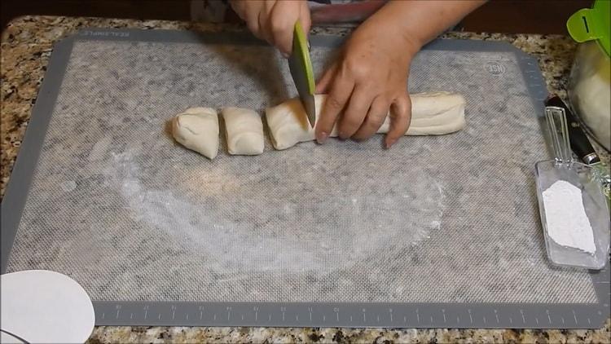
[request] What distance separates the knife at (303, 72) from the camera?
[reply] 90.7 cm.
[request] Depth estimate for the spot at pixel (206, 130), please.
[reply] 94.4 cm.
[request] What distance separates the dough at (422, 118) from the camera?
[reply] 98.0 cm.
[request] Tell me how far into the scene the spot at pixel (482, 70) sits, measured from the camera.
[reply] 105.9 cm.
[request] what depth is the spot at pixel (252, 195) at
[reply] 93.3 cm.
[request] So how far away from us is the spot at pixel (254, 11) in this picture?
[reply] 98.2 cm.
